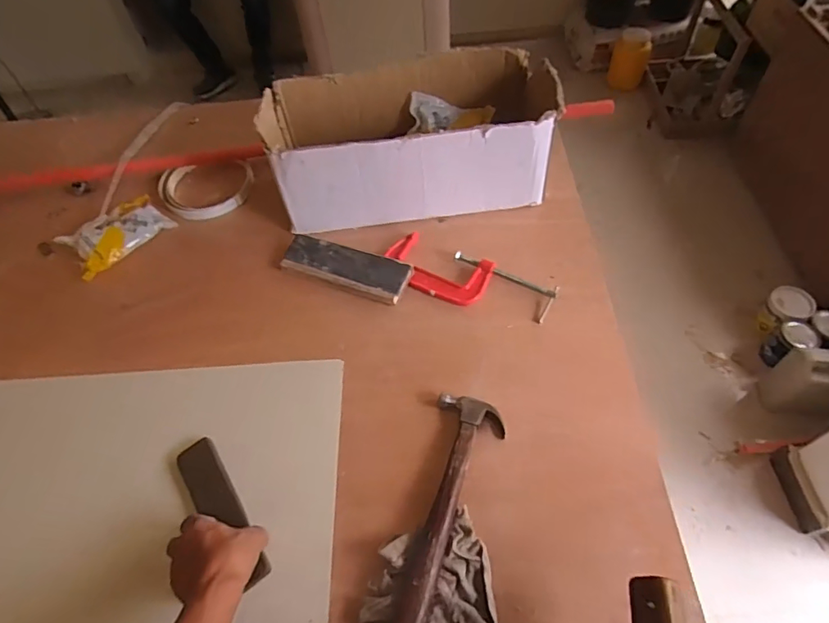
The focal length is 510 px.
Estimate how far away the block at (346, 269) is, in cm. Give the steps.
Edge pixels: (289, 244), (406, 286)
True size ≈ 20.3 cm
Size in the image = √((406 − 289)² + (286 − 244)²) = 124 px
Distance = focal length × true size ÷ size in the image = 510 × 20.3 ÷ 124 = 83.5 cm
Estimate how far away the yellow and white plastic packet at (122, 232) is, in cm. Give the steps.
Edge pixels: (83, 279), (175, 221)
True size ≈ 19.3 cm
Size in the image = √((175 − 83)² + (279 − 221)²) = 109 px
Distance = focal length × true size ÷ size in the image = 510 × 19.3 ÷ 109 = 90.3 cm
